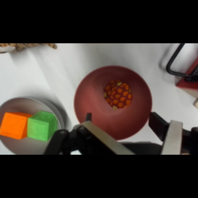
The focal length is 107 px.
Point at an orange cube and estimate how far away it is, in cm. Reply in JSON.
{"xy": [14, 125], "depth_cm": 26.4}
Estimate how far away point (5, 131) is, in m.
0.262
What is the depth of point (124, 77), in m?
0.261
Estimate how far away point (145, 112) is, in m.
0.251
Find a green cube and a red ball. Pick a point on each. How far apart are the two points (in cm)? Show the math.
Green cube: at (41, 125), depth ≈ 27.4 cm
Red ball: at (118, 94), depth ≈ 25.7 cm
Difference in the image plane ≈ 21.0 cm
Depth difference = 27.4 - 25.7 = 1.7 cm
Straight-line distance = √(difference in the image plane² + depth difference²) = √(21.0² + 1.7²) = 21.1 cm
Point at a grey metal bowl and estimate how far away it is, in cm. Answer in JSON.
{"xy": [59, 112], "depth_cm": 29.3}
